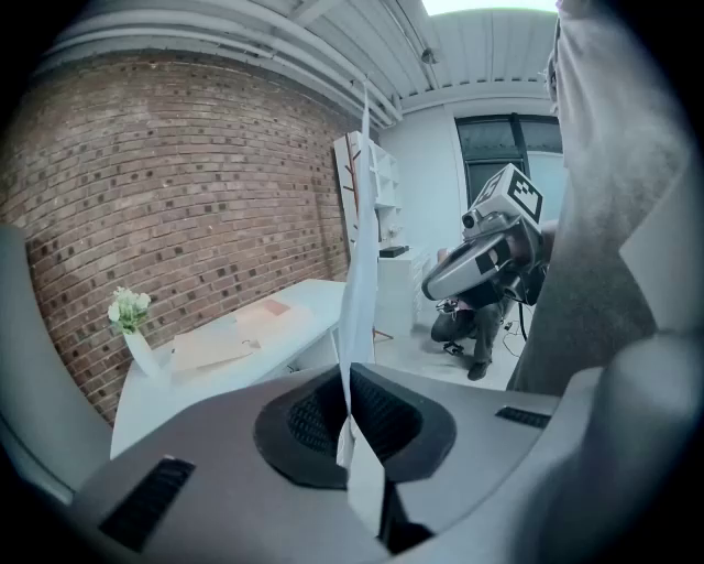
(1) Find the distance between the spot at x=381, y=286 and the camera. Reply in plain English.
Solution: Approximately 1.46 m.
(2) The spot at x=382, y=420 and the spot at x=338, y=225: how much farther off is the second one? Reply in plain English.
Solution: By about 1.48 m.
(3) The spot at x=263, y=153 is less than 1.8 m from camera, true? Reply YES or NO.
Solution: YES
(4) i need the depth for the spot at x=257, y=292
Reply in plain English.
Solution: About 0.97 m.
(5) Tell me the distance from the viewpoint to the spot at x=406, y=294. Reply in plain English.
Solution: That's 1.38 m.
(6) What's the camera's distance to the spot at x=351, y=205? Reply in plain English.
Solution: The camera is 1.44 m from the spot at x=351, y=205.
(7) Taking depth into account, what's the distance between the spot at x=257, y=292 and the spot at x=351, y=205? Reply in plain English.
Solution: The distance is about 1.07 m.
